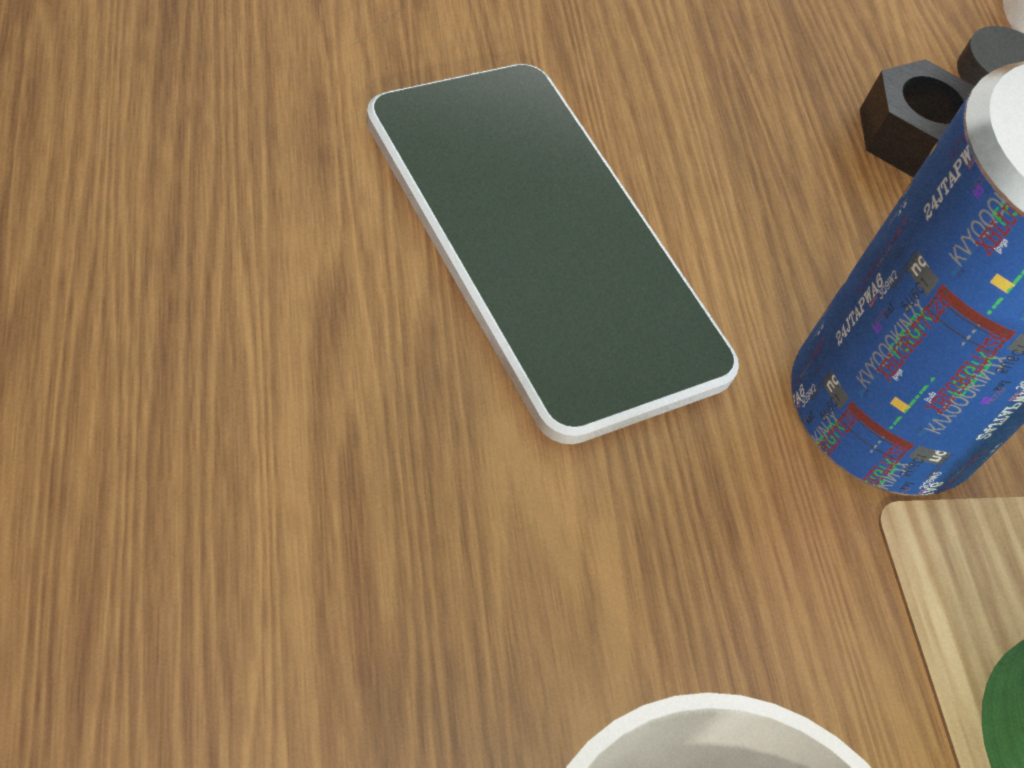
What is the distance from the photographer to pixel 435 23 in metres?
0.455

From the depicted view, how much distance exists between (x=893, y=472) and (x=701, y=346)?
0.227 ft

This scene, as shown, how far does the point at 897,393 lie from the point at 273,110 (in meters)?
0.225

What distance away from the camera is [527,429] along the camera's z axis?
36.3 centimetres

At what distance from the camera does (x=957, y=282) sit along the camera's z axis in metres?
0.304

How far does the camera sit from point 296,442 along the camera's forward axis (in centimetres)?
34.7

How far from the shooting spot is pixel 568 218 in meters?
0.402

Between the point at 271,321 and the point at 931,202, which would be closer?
the point at 931,202

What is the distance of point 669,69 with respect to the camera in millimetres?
465

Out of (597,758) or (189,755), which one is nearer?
(597,758)

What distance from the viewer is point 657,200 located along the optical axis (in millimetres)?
426

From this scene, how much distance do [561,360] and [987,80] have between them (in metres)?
0.141

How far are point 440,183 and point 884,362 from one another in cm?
15.4

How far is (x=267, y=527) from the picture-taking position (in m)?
0.331

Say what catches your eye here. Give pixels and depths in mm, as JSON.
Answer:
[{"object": "phone", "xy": [550, 252], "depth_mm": 392}]

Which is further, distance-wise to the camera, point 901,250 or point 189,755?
point 901,250

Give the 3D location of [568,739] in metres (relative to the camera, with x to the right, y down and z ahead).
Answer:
(0.015, 0.092, 0.314)

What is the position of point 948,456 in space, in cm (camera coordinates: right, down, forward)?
(12.6, 2.1, 35.1)
